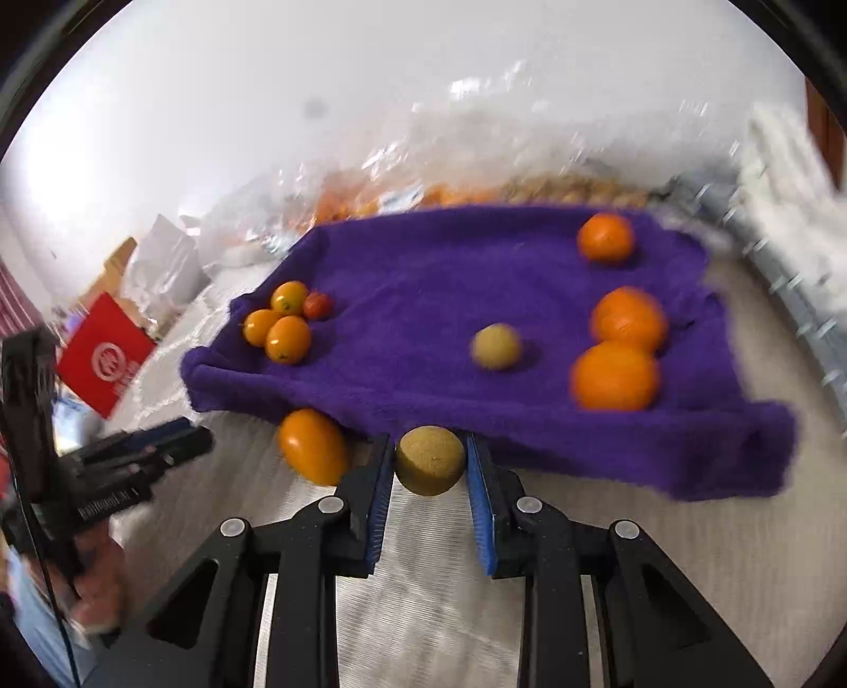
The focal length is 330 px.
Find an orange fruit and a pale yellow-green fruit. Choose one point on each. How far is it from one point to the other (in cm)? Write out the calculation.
Orange fruit: at (615, 376), depth ≈ 12.5 cm
Pale yellow-green fruit: at (430, 454), depth ≈ 10.8 cm
Gap across the image ≈ 8.4 cm
Depth gap = 12.5 − 10.8 = 1.7 cm
Straight-line distance = √(gap across the image² + depth gap²) = √(8.4² + 1.7²) = 8.6 cm
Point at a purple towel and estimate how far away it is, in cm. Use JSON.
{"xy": [413, 282], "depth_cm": 25.3}
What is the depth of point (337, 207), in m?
0.37
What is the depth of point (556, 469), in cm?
13.2
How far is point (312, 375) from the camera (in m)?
0.21
